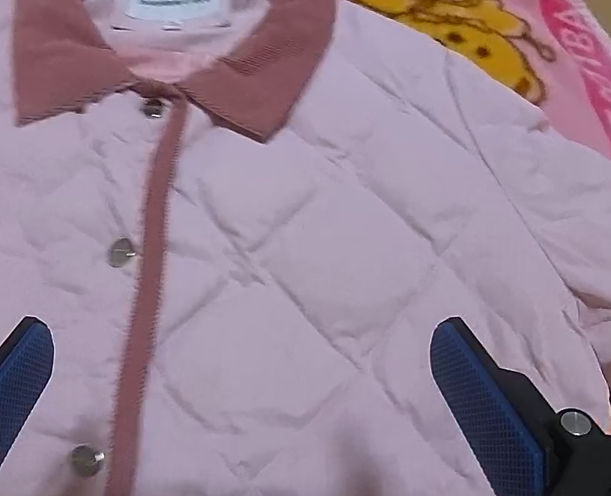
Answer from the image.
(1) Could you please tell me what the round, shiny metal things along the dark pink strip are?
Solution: Metal buttons or snaps
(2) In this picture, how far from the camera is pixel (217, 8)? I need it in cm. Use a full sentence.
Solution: The estimated depth of pixel (217, 8) from the camera is 29.3cm.
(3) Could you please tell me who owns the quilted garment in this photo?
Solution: I'm sorry, but the photo doesn't show who owns it.
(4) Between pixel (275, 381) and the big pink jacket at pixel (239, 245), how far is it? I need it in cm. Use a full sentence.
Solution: The direct distance between the big pink jacket at pixel (239, 245) and pixel (275, 381) works out to 7.0cm.
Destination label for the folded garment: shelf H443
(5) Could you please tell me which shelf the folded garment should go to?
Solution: Shelf H443
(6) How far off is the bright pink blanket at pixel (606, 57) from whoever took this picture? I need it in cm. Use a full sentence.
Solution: The image puts the bright pink blanket at pixel (606, 57) at a depth of 40.5cm.
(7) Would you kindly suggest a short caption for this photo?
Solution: Pink quilted jacket beneath a gripper
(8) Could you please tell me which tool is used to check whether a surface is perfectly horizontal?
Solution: A spirit level
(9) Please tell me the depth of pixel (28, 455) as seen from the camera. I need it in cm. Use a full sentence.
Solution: Looking through the camera, pixel (28, 455) is about 15.8cm away.
